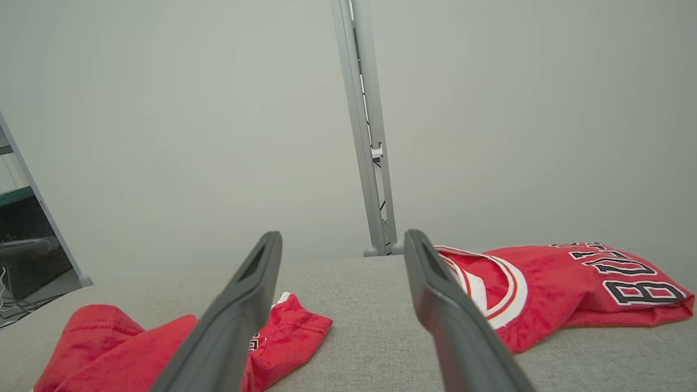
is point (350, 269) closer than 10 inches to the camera nope
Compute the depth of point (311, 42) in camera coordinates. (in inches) 25.6 inches
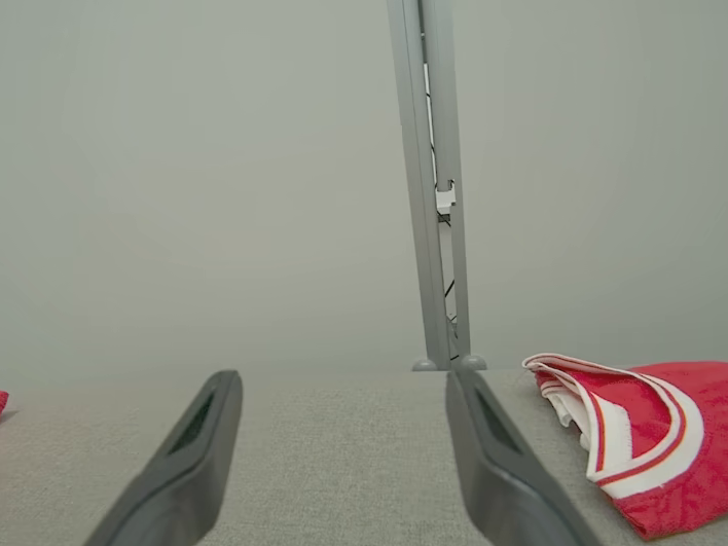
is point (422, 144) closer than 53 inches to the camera yep
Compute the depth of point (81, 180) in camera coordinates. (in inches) 30.2 inches
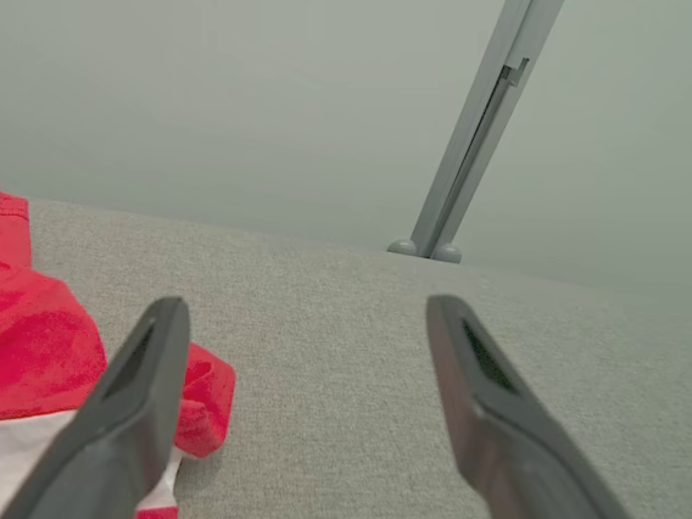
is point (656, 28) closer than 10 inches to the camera nope
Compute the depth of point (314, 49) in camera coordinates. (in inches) 26.0 inches
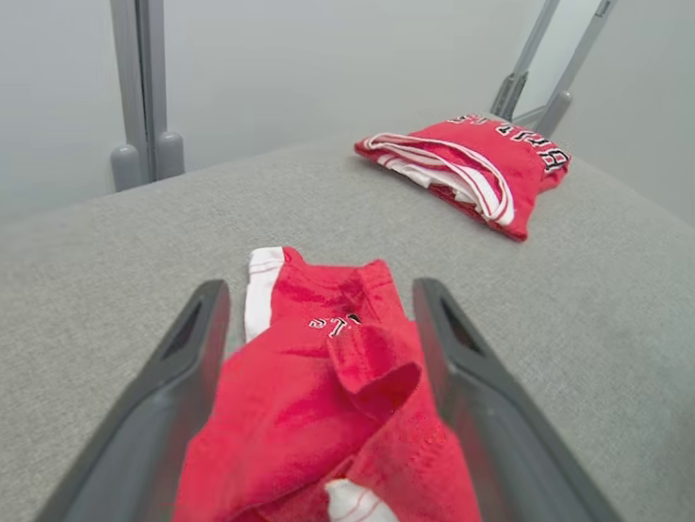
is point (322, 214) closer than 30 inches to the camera yep
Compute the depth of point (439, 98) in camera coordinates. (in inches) 42.7 inches
